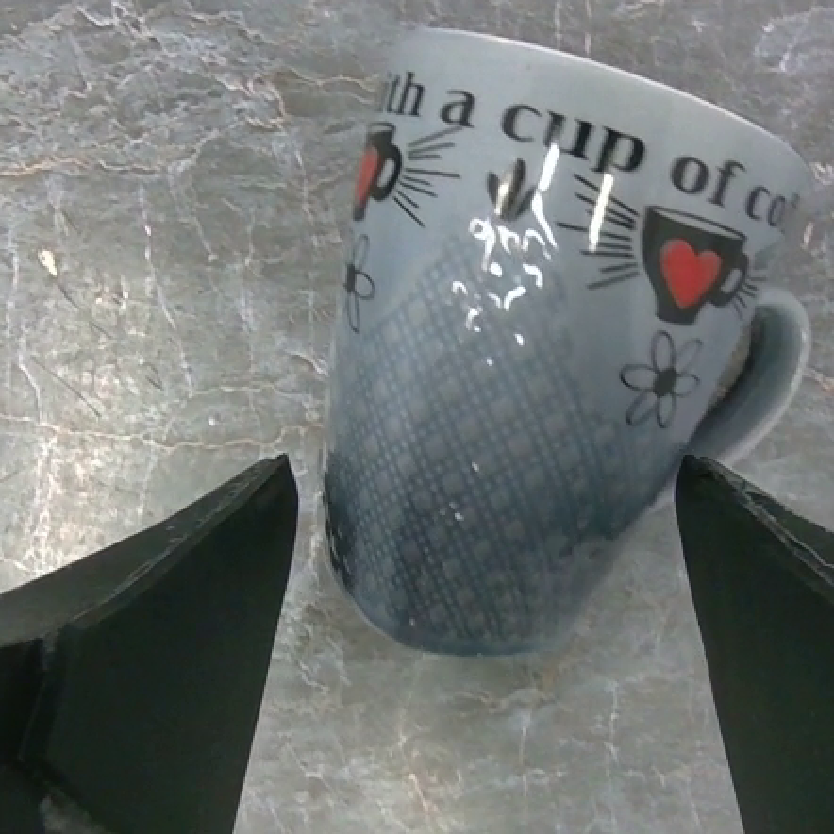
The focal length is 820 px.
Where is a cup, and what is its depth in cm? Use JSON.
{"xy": [578, 216], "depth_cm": 10.3}
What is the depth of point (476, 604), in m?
0.124
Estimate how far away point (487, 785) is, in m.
0.180
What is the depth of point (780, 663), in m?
0.099
